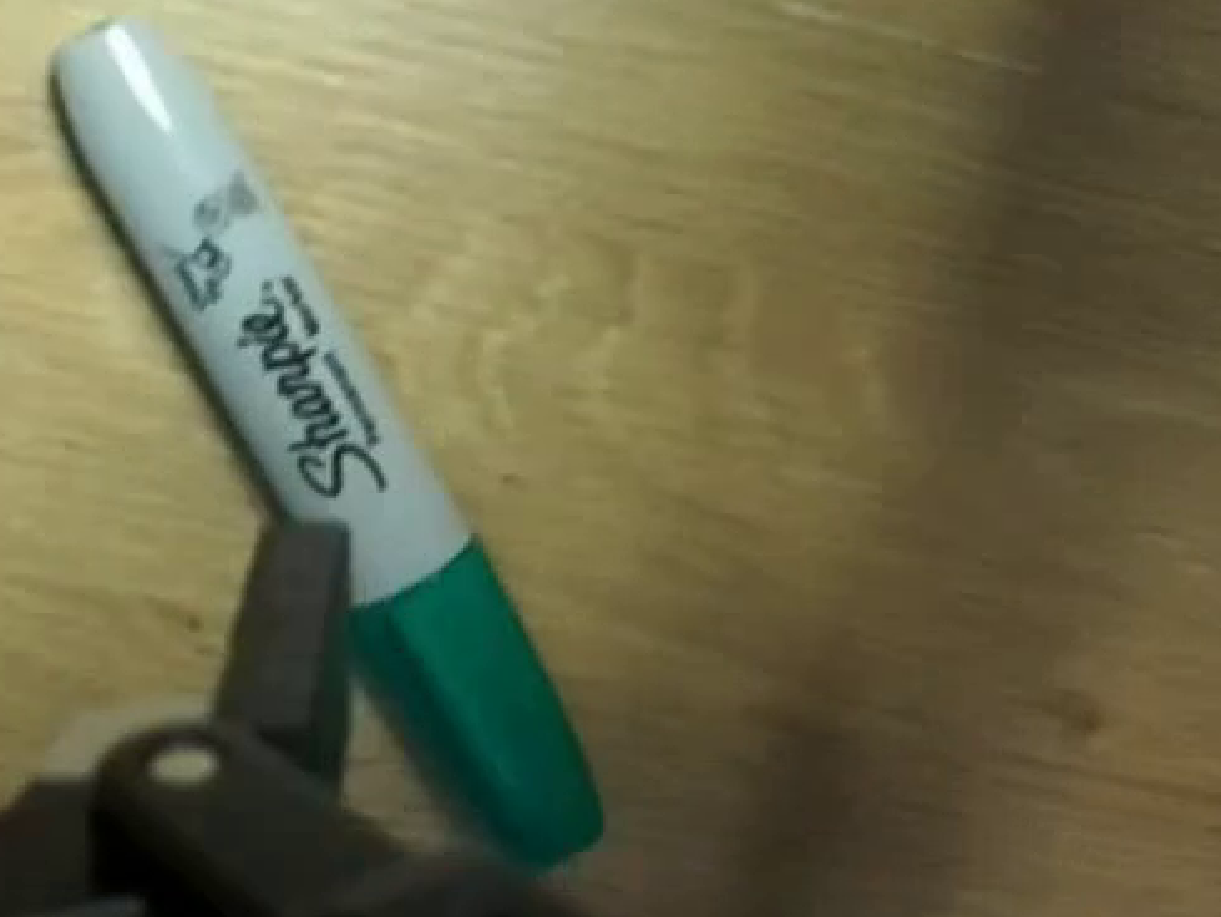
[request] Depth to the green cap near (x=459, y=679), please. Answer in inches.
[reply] The camera is 10.6 in from the green cap near (x=459, y=679).
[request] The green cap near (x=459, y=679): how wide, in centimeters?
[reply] Just about 2.3 cm.
